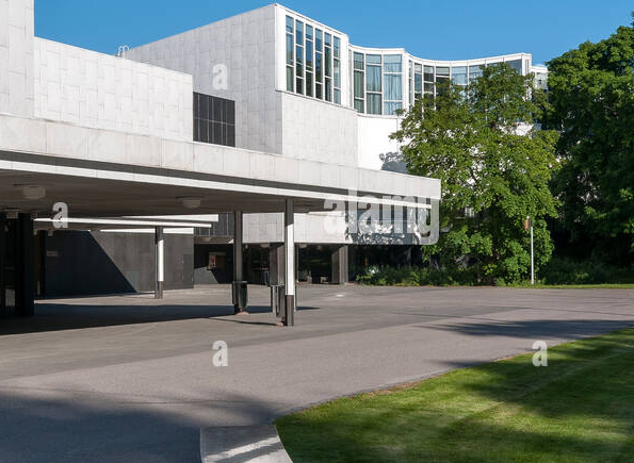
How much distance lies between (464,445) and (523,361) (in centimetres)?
695

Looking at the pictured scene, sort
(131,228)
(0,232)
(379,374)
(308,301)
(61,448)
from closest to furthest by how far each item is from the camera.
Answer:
(61,448) → (379,374) → (0,232) → (308,301) → (131,228)

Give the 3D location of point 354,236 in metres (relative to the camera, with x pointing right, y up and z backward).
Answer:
(2.84, -0.41, -64.07)

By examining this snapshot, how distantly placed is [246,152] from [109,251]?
2913 centimetres

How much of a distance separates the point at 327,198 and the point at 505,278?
32.1m

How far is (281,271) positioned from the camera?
25.7 metres

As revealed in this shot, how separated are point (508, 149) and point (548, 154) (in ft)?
9.46

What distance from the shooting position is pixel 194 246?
63235 millimetres

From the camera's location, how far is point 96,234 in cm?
4885

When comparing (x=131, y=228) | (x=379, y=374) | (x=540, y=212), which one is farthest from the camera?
(x=540, y=212)

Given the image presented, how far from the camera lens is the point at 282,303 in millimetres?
25723

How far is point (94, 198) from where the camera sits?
85.3 feet

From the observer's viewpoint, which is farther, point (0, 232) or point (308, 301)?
point (308, 301)

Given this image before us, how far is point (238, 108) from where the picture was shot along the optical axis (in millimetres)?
60009

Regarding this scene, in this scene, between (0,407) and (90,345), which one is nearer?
(0,407)

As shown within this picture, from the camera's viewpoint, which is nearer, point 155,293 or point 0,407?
point 0,407

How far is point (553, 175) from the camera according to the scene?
6147 cm

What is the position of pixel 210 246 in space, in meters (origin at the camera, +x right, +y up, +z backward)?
(-7.96, -1.16, -65.61)

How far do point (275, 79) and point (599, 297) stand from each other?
2895 centimetres

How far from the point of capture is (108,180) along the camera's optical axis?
19691 millimetres

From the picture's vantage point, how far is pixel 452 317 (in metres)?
27.7

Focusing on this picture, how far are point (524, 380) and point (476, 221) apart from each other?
1780 inches

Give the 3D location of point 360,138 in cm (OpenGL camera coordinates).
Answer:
(353, 731, -6816)
